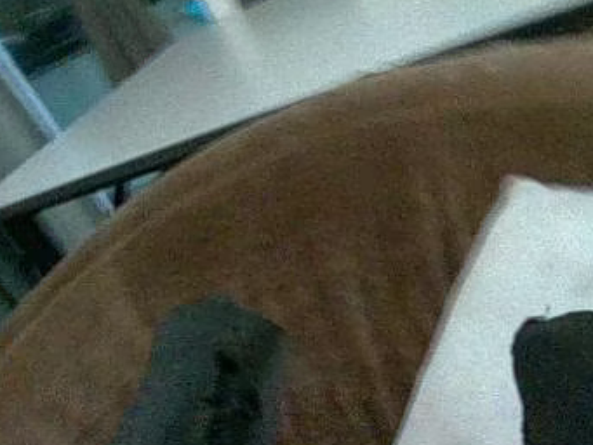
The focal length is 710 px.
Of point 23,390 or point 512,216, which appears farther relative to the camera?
point 23,390

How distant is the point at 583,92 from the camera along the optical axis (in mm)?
460

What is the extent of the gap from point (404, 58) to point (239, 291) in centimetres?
27.2

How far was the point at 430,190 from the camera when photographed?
506 mm

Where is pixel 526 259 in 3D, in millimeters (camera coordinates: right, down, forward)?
(126, 21, 380)

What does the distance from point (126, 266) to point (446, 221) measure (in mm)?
294

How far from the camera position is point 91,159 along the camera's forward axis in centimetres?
90.7

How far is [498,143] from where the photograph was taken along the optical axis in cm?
48.2

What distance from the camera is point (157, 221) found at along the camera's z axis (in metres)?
0.635

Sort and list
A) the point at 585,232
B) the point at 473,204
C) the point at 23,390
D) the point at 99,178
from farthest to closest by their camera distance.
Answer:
the point at 99,178 > the point at 23,390 > the point at 473,204 > the point at 585,232

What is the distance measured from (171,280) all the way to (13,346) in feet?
0.503

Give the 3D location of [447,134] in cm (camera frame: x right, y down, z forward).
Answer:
(11.0, -6.3, 50.8)

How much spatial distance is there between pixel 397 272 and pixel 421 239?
3.1 centimetres

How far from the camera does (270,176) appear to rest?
0.588 m

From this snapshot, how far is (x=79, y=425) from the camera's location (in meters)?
0.612

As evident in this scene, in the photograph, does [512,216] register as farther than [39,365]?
No

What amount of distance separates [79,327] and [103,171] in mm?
256

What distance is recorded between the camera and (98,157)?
89.6cm

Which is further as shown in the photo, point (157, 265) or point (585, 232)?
point (157, 265)

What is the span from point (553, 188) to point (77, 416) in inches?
17.07

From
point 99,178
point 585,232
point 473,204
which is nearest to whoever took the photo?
point 585,232

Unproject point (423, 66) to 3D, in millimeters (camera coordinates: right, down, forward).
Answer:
(103, -124, 571)

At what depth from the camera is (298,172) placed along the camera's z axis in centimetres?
57.4
